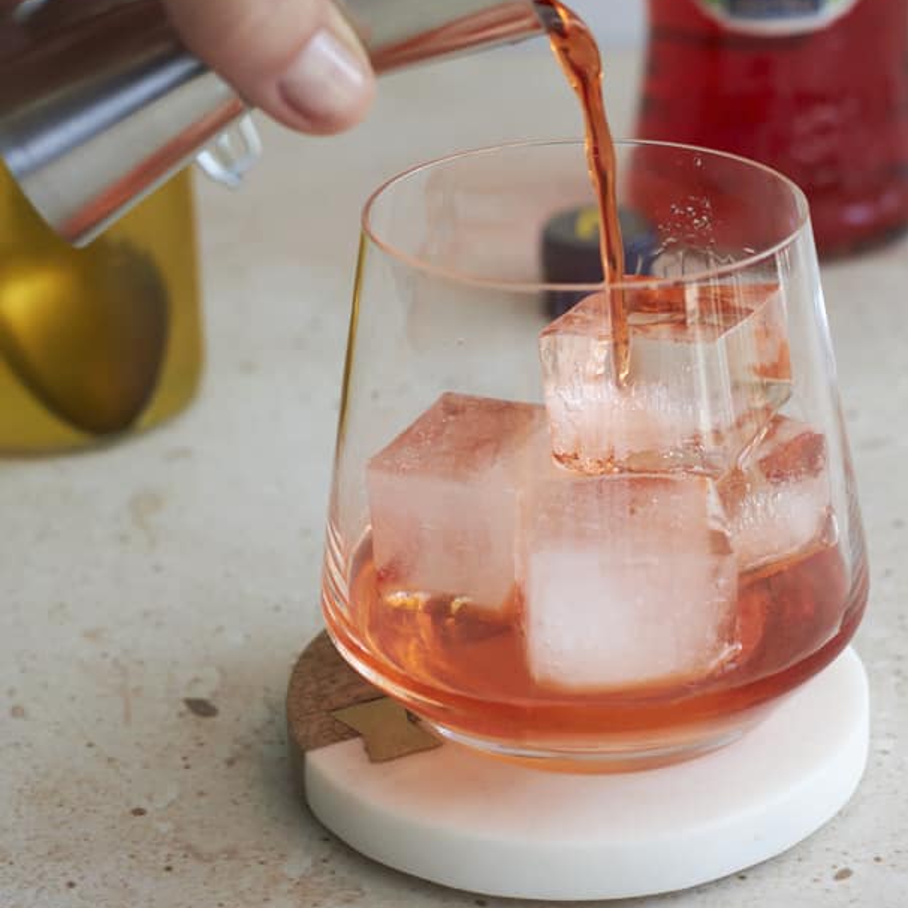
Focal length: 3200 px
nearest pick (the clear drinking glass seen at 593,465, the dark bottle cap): clear drinking glass
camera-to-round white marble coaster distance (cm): 55.9
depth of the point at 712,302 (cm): 53.5
